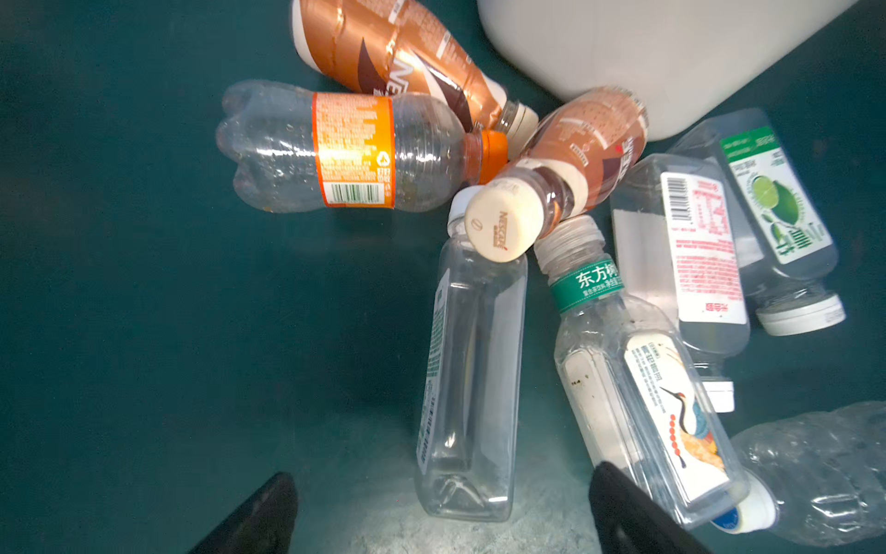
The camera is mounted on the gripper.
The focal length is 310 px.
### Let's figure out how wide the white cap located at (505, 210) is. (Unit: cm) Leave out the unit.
3.2

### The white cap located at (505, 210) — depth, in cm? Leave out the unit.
13.3

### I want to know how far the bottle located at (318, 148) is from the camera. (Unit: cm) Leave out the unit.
15.5

